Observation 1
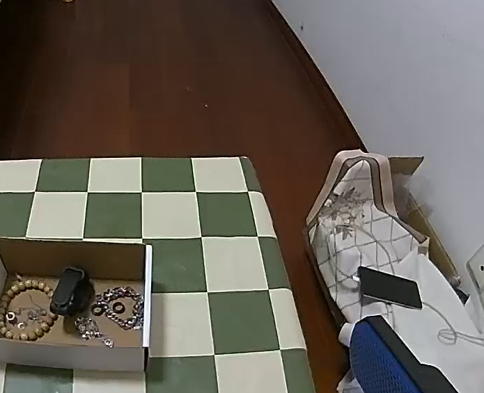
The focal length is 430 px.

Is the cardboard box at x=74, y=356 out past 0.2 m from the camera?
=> yes
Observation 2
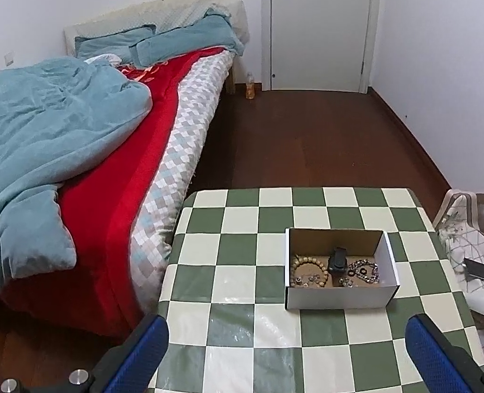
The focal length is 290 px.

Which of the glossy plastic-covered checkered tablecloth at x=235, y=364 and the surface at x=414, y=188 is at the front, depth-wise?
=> glossy plastic-covered checkered tablecloth at x=235, y=364
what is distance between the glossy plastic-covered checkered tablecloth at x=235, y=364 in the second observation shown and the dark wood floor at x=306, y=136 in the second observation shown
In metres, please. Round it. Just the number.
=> 1.55
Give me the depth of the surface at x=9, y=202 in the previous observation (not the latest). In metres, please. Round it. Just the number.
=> 0.53
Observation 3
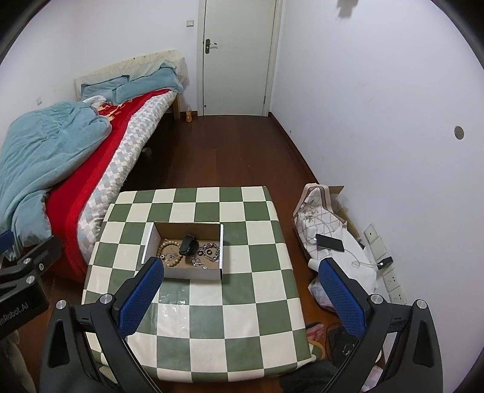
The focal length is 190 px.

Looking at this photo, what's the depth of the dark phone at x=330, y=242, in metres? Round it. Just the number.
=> 0.79
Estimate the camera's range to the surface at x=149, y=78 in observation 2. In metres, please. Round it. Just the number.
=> 1.44
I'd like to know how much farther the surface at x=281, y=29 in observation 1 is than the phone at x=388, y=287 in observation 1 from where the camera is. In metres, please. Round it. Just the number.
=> 1.15
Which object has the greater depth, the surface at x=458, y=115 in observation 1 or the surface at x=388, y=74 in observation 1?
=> surface at x=388, y=74 in observation 1
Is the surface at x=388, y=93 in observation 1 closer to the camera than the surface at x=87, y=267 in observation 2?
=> no
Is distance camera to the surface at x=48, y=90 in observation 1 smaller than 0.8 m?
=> no
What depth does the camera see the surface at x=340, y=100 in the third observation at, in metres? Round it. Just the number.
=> 0.88
